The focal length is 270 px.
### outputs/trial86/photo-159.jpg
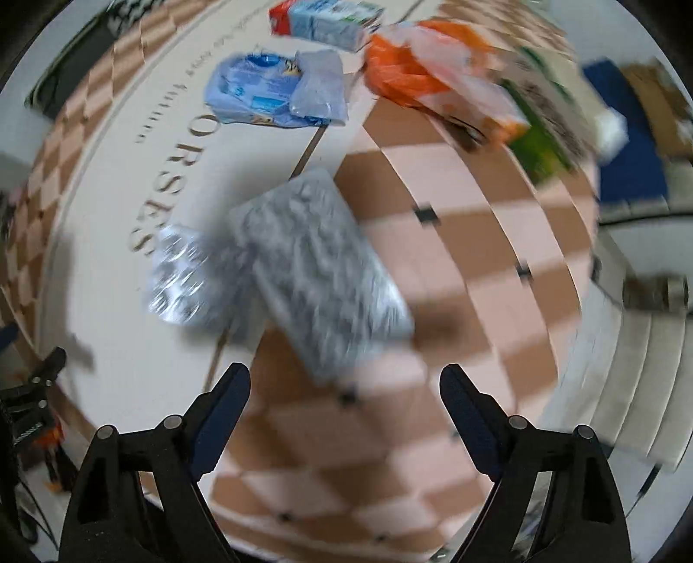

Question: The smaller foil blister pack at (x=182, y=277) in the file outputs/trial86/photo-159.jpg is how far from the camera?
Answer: Around 0.125 m.

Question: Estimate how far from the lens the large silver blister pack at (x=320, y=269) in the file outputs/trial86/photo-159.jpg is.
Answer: Roughly 0.135 m from the viewpoint.

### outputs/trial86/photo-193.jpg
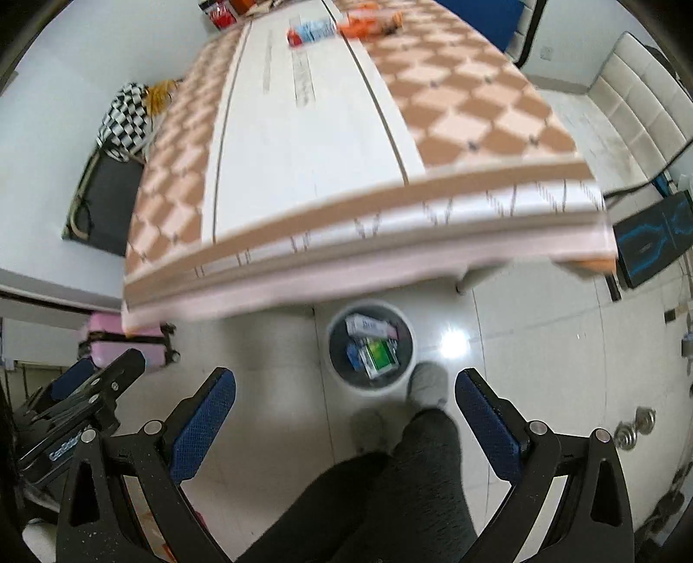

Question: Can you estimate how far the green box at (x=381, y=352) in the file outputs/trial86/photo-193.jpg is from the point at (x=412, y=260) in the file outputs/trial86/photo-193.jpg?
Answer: Somewhere around 0.532 m.

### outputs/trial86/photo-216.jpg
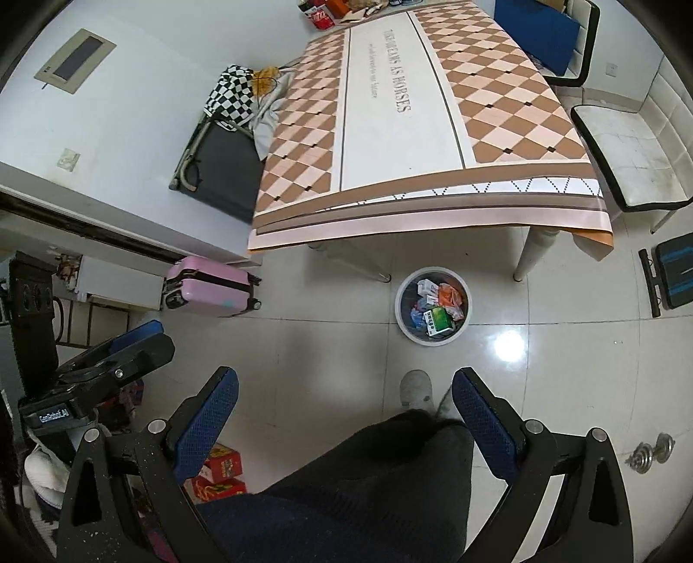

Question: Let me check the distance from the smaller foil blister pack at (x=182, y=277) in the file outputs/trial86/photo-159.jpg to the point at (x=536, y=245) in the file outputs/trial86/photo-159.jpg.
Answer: roughly 0.218 m

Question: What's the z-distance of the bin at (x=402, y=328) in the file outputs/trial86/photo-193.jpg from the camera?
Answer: That's 0.684 m.

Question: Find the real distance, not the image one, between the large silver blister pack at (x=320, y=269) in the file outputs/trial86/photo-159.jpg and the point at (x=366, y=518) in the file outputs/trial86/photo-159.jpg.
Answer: It's about 0.170 m.

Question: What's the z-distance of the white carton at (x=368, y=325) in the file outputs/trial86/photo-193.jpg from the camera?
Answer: 0.733 m or so.

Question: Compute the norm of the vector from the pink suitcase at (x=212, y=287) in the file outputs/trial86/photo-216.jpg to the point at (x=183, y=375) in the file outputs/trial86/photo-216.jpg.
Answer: It comes to 1.045 m.

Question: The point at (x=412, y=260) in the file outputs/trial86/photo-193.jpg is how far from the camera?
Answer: Looks like 0.225 m.

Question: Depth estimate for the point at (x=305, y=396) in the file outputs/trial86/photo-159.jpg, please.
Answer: Looks like 0.132 m.

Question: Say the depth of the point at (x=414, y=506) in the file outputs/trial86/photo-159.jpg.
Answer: 0.134 m.

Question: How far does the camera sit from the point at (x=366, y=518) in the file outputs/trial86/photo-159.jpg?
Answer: Roughly 0.133 m from the viewpoint.

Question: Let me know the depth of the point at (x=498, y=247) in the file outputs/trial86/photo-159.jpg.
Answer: The point at (x=498, y=247) in the file outputs/trial86/photo-159.jpg sits about 0.139 m away.

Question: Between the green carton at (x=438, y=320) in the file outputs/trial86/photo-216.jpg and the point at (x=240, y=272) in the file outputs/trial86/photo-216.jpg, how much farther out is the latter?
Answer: The point at (x=240, y=272) in the file outputs/trial86/photo-216.jpg is farther by 0.540 m.

